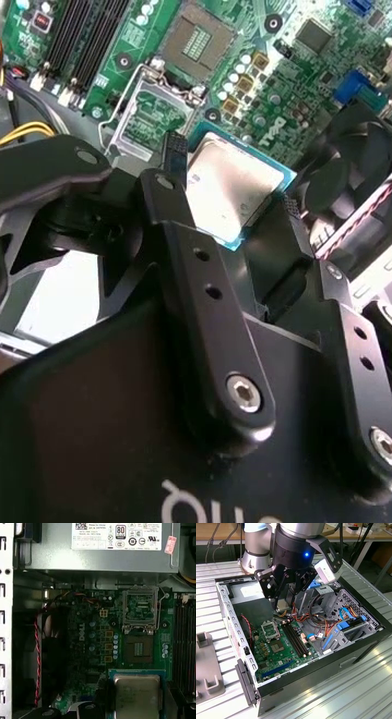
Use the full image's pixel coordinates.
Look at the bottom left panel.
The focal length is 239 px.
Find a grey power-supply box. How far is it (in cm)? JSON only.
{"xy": [105, 531], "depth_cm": 20.6}
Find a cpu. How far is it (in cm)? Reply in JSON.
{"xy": [134, 697], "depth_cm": 15.6}
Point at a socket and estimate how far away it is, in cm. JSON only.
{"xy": [141, 609], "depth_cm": 34.9}
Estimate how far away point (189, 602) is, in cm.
34.3
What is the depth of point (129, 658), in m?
0.350
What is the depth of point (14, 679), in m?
0.201
